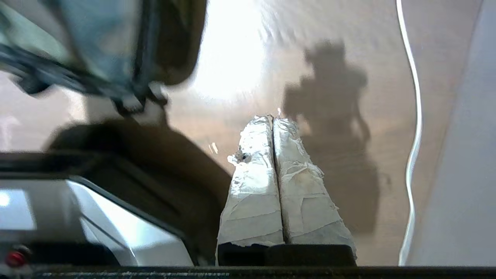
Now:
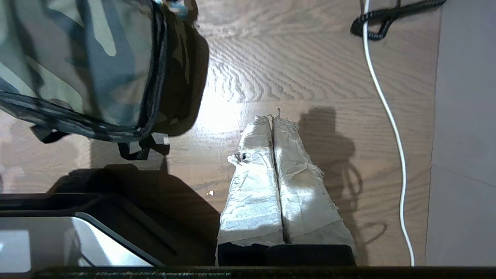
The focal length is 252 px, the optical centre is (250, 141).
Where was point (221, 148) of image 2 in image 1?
[223, 100]
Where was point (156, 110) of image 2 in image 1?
[150, 61]
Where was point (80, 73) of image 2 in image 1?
[53, 13]
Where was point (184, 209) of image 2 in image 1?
[186, 161]
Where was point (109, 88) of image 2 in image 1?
[90, 33]
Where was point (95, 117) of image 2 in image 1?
[79, 69]
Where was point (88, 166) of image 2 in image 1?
[82, 115]
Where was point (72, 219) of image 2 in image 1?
[67, 183]
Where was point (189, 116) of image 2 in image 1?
[188, 62]
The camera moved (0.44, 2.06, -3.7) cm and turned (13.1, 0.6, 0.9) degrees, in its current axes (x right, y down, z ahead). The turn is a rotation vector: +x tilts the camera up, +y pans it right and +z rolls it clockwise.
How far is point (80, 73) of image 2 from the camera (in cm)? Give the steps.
Same point in image 1: (53, 13)
Lens distortion: small
With the camera's turn undone = (53, 13) rotated by (-13.1, -0.6, -0.9) degrees = (64, 81)
Shift in x = 64 − 80 = -16 px
Pixels from centre = 64 − 250 = -186 px
Depth = (focal length × move right − pixels from centre × move ahead) / shift = (252 × 0.44 − (-186) × (-3.7)) / (-16) = (110.88 − 688.2) / (-16) = -577.32 / (-16) = 36.1 cm
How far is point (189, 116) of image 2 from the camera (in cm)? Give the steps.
Same point in image 1: (188, 62)
Lens distortion: small
With the camera's turn undone = (188, 62) rotated by (-13.1, -0.6, -0.9) degrees = (187, 123)
Shift in y = 123 − 116 = 7 px, too small to triangulate
Depth ≈ 54.9 cm
